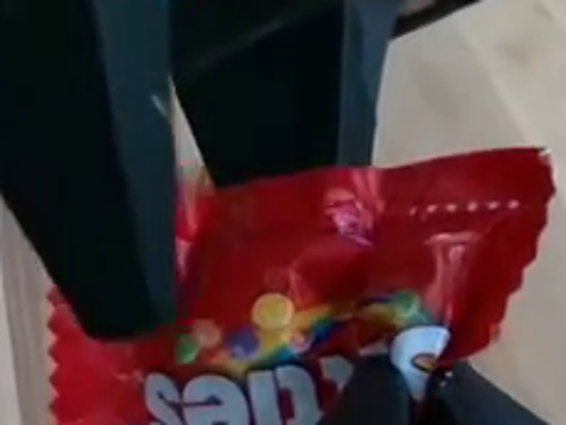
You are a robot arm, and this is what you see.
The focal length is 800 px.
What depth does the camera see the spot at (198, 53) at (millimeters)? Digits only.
144
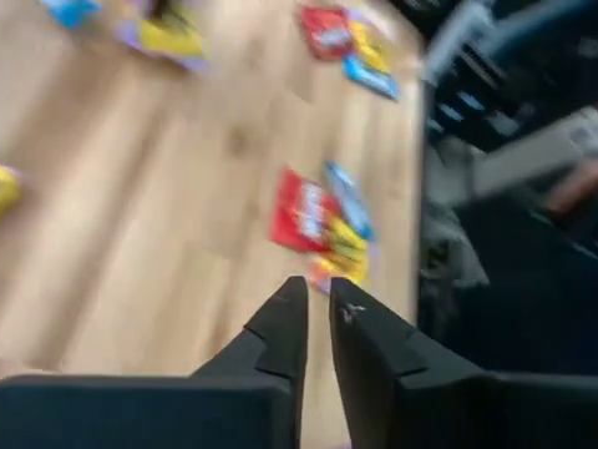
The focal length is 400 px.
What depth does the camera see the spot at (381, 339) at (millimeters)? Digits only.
70
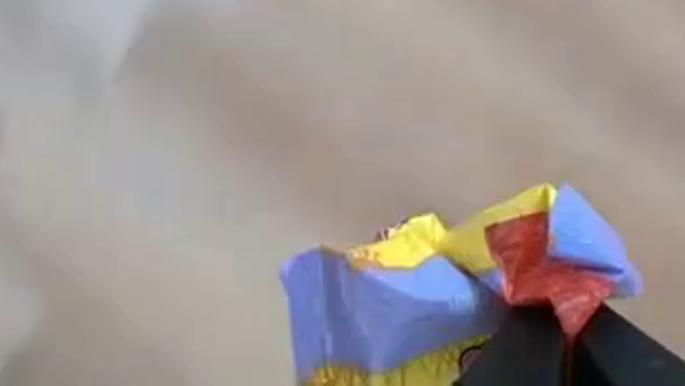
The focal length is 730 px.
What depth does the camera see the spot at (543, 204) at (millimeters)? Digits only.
97
